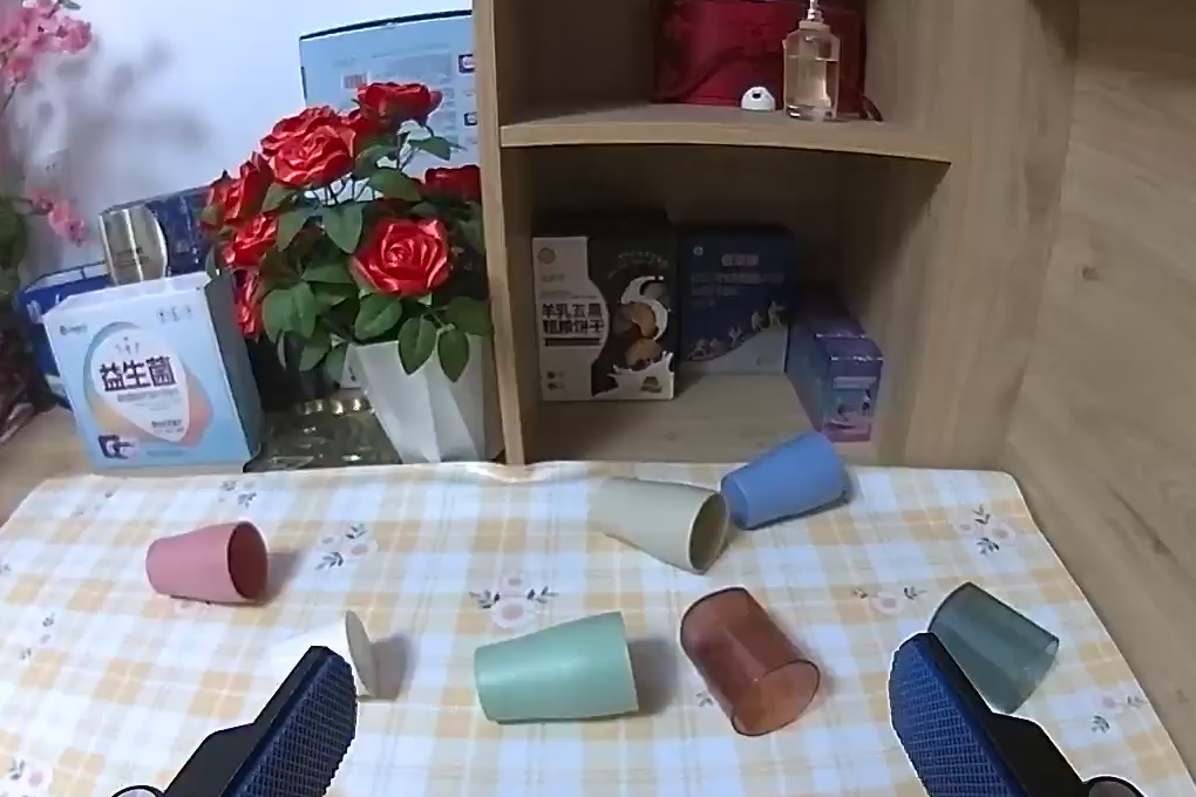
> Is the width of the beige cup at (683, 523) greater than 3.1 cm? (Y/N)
Y
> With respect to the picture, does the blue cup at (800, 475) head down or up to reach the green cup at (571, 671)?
down
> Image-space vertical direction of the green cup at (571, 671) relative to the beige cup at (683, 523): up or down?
down
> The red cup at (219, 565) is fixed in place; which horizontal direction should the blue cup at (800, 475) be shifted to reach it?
left
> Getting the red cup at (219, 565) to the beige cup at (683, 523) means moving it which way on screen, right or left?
right
